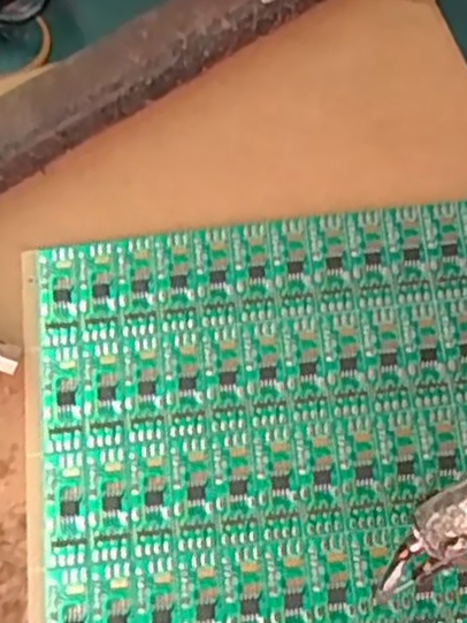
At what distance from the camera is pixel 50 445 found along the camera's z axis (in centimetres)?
23.0

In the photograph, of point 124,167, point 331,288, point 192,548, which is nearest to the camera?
point 192,548

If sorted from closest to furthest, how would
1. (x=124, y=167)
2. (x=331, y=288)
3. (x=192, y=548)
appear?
1. (x=192, y=548)
2. (x=331, y=288)
3. (x=124, y=167)

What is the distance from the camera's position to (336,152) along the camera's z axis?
0.852 feet

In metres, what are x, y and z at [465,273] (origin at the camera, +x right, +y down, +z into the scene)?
(0.072, -0.011, 0.236)

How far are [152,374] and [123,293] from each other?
28mm

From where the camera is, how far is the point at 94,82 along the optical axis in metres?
0.26

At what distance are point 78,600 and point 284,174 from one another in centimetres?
14.5

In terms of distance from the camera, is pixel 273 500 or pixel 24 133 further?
pixel 24 133

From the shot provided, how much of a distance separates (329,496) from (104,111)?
140mm

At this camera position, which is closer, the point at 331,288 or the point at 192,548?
the point at 192,548

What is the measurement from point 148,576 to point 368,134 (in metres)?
0.16

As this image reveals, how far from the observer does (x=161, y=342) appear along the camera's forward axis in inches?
9.33

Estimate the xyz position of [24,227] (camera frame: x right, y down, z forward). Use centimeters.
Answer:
(-6.6, -2.6, 25.7)

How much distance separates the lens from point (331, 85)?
0.876 feet

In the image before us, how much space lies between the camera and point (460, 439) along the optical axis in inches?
8.60

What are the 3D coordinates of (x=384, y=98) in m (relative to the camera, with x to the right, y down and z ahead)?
(0.052, -0.071, 0.265)

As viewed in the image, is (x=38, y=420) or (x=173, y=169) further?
(x=173, y=169)

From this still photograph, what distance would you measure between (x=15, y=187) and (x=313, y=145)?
0.322 feet

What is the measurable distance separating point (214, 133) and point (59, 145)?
0.05m

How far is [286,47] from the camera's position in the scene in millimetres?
273

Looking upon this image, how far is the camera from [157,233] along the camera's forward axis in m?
0.25

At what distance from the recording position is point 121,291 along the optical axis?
9.61 inches
